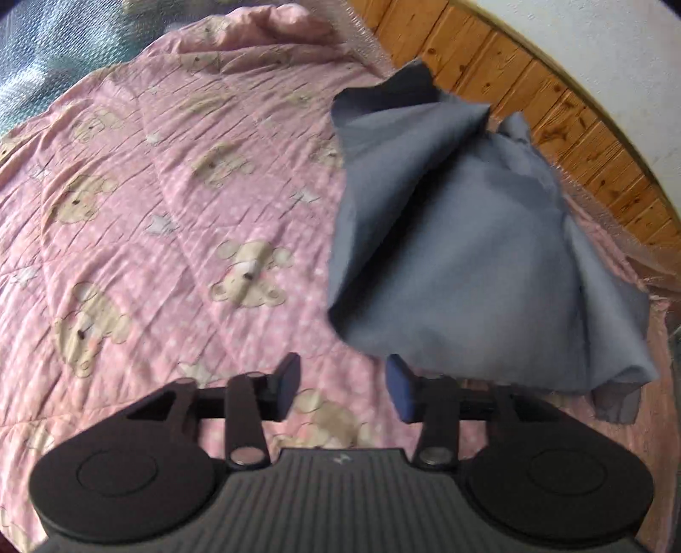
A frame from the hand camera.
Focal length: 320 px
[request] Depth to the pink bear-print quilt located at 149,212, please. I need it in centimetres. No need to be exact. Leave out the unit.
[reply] 21
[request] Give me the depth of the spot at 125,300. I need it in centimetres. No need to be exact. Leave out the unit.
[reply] 18
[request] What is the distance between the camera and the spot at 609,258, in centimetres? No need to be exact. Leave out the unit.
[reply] 54
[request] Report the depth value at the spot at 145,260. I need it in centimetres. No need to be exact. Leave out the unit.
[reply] 20
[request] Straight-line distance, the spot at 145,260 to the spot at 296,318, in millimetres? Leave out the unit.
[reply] 120
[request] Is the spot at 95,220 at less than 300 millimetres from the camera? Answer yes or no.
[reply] Yes
